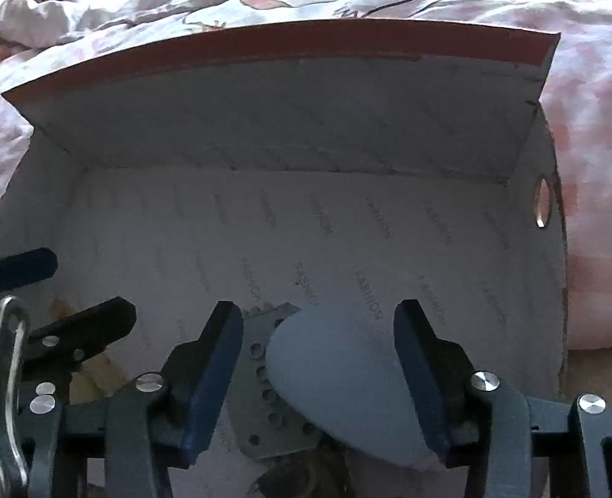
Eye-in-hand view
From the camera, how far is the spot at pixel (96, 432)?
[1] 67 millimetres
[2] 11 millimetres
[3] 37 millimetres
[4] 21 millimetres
[1]

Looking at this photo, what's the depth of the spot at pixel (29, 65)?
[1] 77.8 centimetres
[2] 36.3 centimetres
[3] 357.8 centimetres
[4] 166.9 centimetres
[2]

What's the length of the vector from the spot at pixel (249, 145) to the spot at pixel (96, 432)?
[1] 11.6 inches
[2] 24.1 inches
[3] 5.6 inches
[3]

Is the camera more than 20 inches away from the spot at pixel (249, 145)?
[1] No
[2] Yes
[1]

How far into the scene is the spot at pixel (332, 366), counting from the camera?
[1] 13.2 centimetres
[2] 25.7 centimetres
[1]

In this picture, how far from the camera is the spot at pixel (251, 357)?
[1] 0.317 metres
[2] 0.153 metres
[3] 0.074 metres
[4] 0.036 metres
[2]

